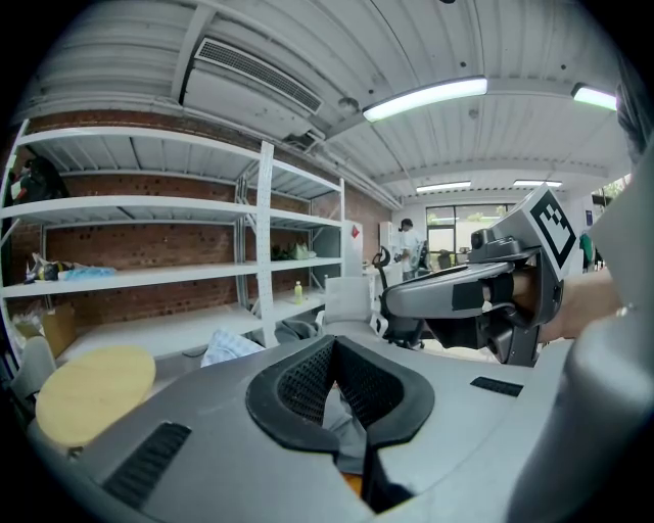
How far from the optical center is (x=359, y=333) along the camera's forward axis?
4.236ft

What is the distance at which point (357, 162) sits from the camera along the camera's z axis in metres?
2.859

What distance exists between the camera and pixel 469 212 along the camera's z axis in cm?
368.9

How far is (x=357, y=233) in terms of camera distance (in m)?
2.147

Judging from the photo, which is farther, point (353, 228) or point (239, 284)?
point (353, 228)

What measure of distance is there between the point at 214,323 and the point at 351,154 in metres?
3.205

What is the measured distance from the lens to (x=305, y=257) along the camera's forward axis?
1.605 meters

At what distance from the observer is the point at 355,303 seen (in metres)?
1.525

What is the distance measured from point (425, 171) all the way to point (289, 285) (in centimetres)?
346.6

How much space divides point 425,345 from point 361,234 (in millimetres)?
1743

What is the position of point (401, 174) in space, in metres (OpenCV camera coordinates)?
(1.599, -1.970, 3.079)

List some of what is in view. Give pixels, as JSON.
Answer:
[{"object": "grey cloth", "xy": [343, 419]}]

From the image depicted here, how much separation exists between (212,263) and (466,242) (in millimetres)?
5926

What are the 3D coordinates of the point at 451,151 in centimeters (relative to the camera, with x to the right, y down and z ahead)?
(214.9, -194.9, 200.0)

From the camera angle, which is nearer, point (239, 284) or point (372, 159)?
point (239, 284)

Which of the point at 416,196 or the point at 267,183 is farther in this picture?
the point at 416,196

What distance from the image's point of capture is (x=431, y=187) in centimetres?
291.8

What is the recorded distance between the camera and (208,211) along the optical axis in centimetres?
86.7
